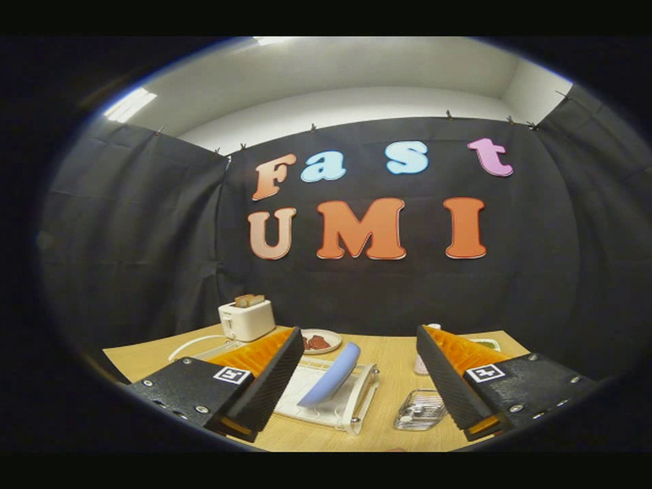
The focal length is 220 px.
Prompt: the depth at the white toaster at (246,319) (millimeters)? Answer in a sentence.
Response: Relative to the camera, the white toaster at (246,319) sits at a depth of 663 mm.

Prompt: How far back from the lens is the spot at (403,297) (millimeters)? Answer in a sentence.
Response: The distance between the camera and the spot at (403,297) comes out to 735 mm.

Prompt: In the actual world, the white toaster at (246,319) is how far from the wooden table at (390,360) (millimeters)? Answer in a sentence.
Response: The white toaster at (246,319) and the wooden table at (390,360) sit about 473 mm from each other.

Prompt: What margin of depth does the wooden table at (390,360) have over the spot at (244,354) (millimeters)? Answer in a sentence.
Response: How much farther the wooden table at (390,360) is than the spot at (244,354) from the camera: 436 mm.

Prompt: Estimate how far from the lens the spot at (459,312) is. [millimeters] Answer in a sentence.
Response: The distance between the camera and the spot at (459,312) comes out to 653 mm.

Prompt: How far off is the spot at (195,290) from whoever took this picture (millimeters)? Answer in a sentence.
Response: Measured from the camera, the spot at (195,290) is 1050 mm away.

